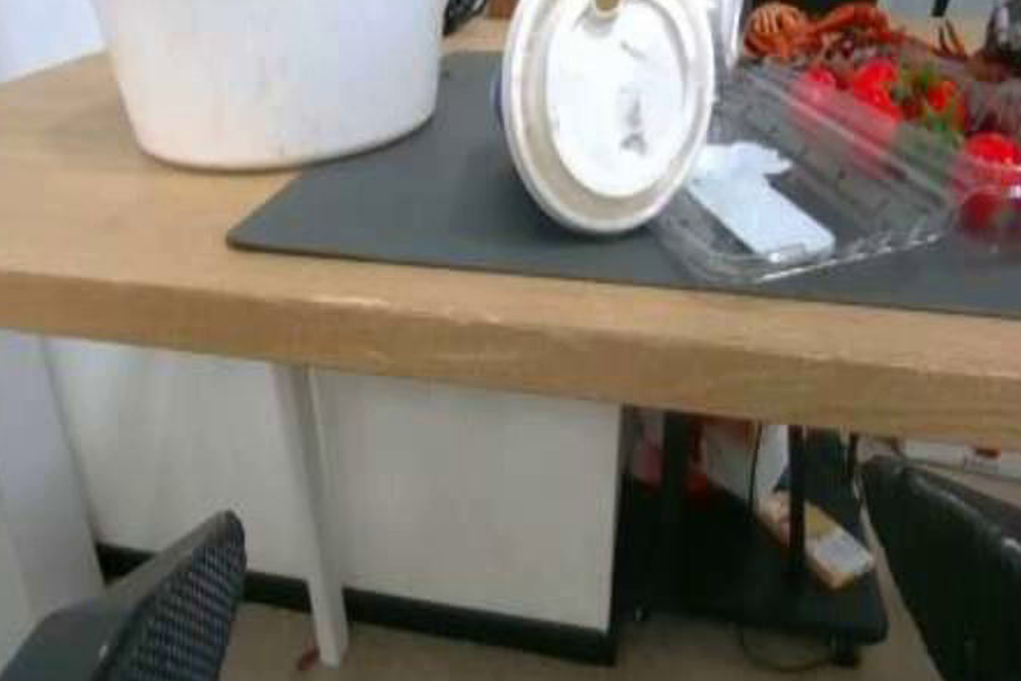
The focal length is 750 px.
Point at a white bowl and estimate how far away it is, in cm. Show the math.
Pixel: (273, 32)
Opposite edges: (108, 46), (440, 27)
Apparent span = √((440 − 108)² + (46 − 27)²) = 333 px
Actual span ≈ 18.2 cm
Depth = focal length × actual span / apparent span = 750 × 18.2 / 333 = 41.0 cm
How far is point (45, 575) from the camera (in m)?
1.196
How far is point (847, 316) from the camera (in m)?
0.266
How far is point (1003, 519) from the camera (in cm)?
9.2
